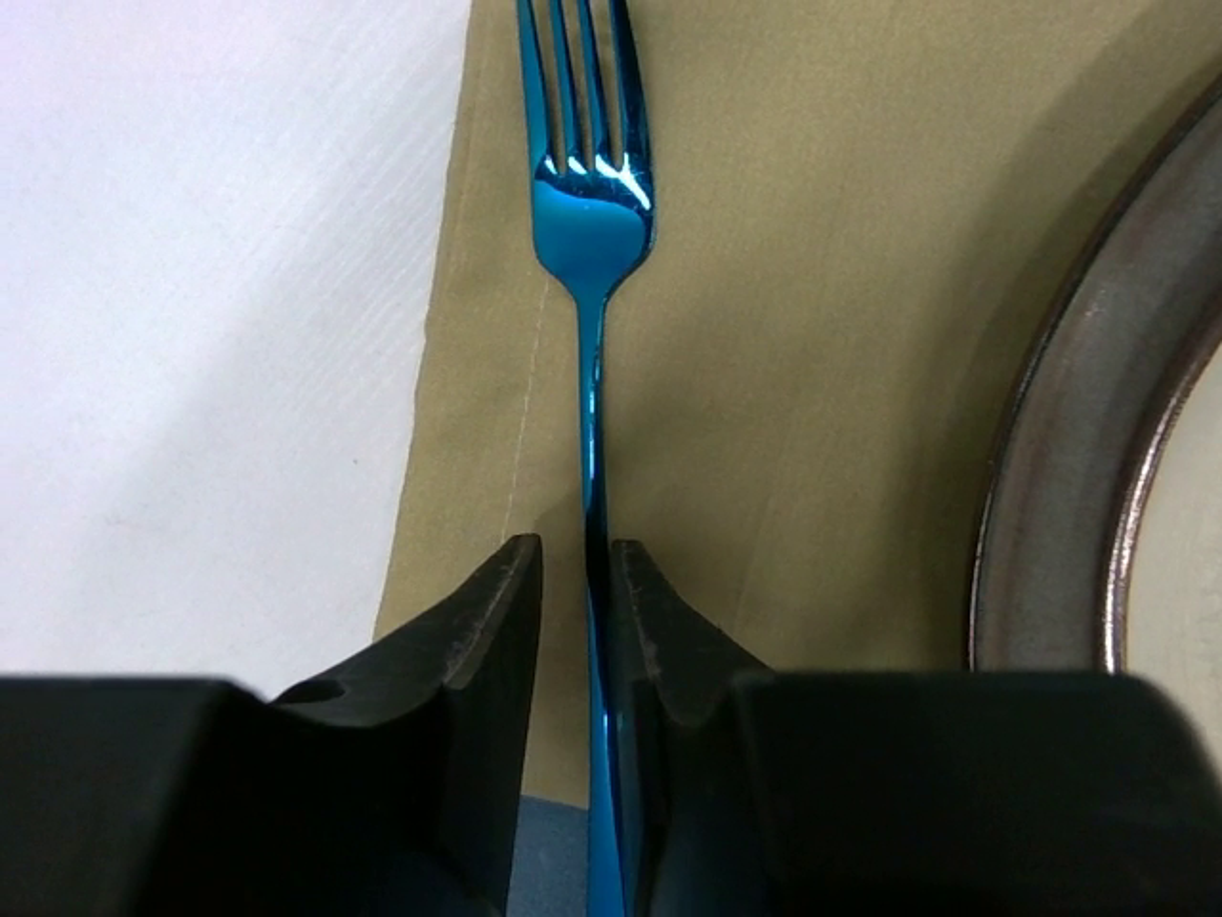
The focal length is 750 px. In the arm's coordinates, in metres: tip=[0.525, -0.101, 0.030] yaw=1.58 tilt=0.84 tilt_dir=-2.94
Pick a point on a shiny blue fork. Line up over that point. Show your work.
Shiny blue fork: at (592, 211)
Where the gripper would land: (575, 555)
Offset right in the picture ≈ 0.005 m
Offset up in the picture ≈ 0.065 m
Picture right, in the arm's axes = (cos(yaw), sin(yaw)) = (cos(1.58), sin(1.58)) = (-0.009, 1.000)
Picture up, in the arm's axes = (-sin(yaw), cos(yaw)) = (-1.000, -0.009)
Move = offset right × picture right + offset up × picture up = 0.005 × (-0.009, 1.000) + 0.065 × (-1.000, -0.009) = (-0.065, 0.004) m
New position = tip + move = (0.525, -0.101) + (-0.065, 0.004) = (0.460, -0.097) m
Distance to move = √((-0.065)² + 0.004²) = 0.065 m
Lined up before moving (within 0.02 m)? 0.065 ≥ 0.02, so no
